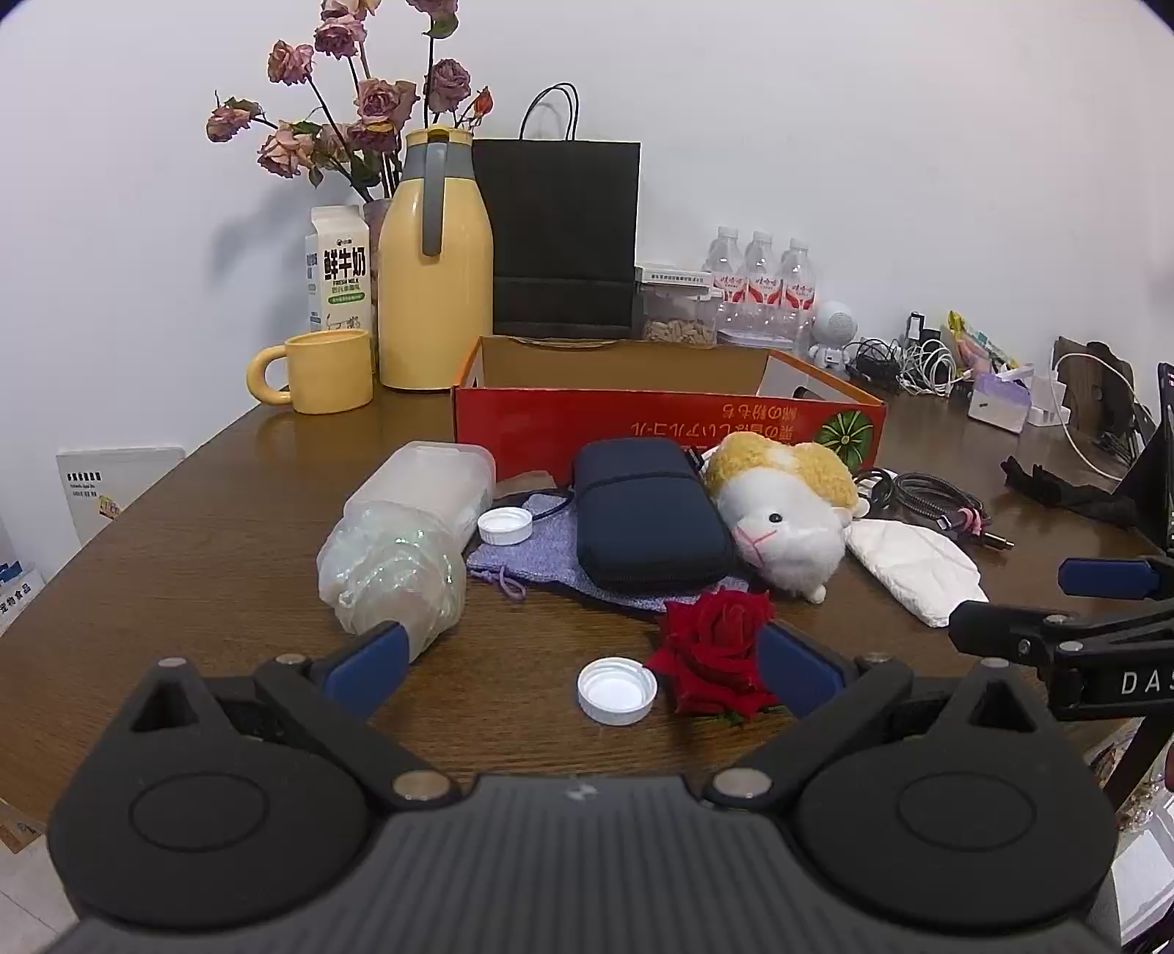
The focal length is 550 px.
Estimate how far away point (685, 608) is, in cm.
21.0
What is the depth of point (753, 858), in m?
0.047
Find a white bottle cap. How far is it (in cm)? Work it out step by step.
Pixel: (617, 690)
Opposite edges: (576, 692), (657, 692)
Apparent span = 657 − 576 = 81 px
Real span ≈ 3.0 cm
Distance = focal length × real span / apparent span = 550 × 3.0 / 81 = 20.4 cm
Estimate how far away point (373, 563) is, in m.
0.190
